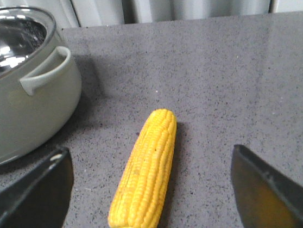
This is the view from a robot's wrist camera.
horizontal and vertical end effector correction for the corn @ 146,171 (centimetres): left: 0.3, down: 10.3
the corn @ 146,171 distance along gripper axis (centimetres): 13.2
